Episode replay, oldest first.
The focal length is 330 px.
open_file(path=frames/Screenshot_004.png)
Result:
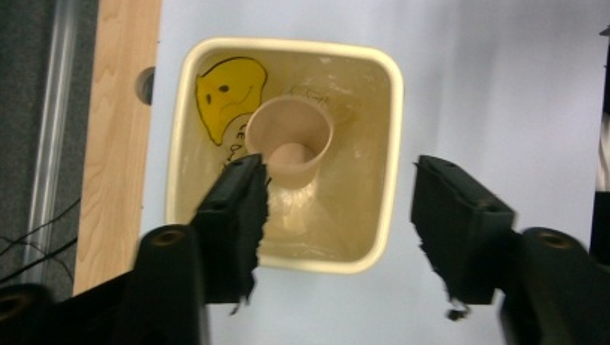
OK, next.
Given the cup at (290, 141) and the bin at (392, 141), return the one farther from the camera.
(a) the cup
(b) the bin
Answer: a
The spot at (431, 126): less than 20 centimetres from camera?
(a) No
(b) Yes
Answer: a
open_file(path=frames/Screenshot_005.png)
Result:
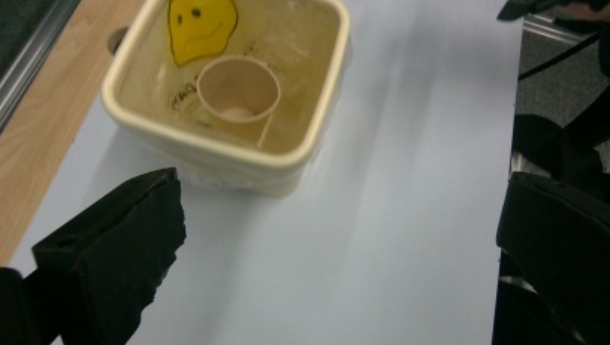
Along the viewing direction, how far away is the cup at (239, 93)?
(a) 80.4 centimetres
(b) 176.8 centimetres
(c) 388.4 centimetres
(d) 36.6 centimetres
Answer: d
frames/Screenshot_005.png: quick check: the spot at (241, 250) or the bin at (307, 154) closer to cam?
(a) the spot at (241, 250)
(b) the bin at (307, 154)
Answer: b
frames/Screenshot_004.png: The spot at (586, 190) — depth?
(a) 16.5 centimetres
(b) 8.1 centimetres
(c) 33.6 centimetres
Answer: c
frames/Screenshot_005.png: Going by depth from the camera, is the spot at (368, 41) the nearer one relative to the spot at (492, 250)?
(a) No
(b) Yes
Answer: a
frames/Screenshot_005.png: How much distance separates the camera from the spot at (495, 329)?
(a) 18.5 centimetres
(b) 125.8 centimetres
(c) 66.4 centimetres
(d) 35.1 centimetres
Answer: d
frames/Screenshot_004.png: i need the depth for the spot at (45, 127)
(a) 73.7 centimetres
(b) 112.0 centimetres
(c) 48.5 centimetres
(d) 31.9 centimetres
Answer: b
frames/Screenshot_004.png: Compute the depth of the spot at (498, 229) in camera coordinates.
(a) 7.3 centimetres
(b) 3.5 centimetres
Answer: a
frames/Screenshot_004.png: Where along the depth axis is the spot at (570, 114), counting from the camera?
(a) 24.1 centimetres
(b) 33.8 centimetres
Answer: b
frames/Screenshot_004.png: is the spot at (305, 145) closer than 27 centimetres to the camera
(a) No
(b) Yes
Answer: a
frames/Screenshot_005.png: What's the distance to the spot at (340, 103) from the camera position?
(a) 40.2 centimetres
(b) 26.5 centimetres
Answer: a
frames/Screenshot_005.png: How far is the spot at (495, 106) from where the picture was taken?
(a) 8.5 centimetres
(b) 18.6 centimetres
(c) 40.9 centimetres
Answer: c
